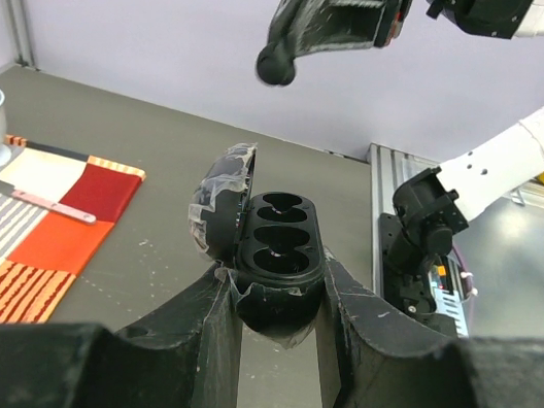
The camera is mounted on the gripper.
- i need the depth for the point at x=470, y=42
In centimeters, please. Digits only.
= 67
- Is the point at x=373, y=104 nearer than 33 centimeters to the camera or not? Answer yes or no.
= no
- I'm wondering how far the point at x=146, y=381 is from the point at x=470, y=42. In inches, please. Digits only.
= 31
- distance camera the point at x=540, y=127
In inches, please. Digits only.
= 17
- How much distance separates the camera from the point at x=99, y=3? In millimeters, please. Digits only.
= 729
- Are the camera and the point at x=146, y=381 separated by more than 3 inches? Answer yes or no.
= no
